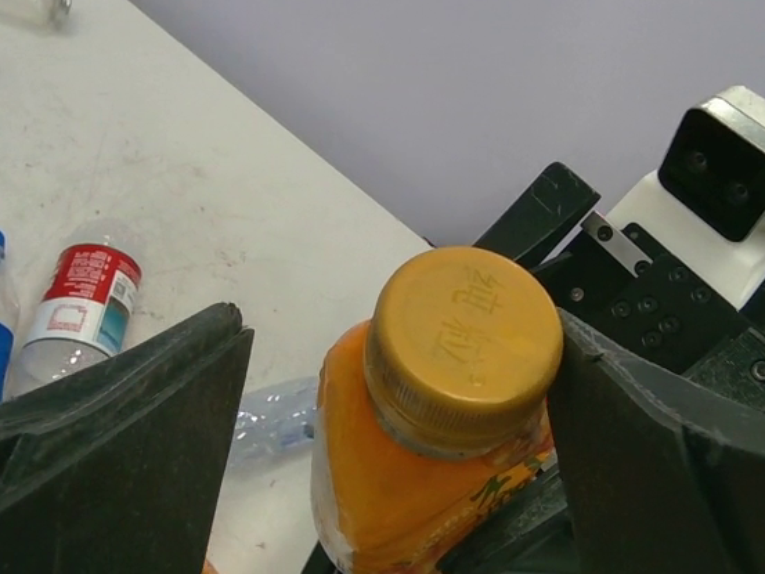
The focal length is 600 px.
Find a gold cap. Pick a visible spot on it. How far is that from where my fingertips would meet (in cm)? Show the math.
Where the fingertips would meet: at (388, 317), depth ≈ 14.9 cm
Gold cap: at (466, 331), depth ≈ 11.8 cm
Ahead = object depth - fingertip depth = 11.8 - 14.9 = -3.1 cm
Right of the fingertips ≈ 1.7 cm
Down from the fingertips ≈ -0.1 cm
Distance = sqrt(ahead^2 + right^2 + down^2) = sqrt((-3.1)^2 + 1.7^2 + (-0.1)^2) = 3.5 cm
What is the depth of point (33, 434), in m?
0.069
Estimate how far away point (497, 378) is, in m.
0.114
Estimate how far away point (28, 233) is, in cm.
50.6
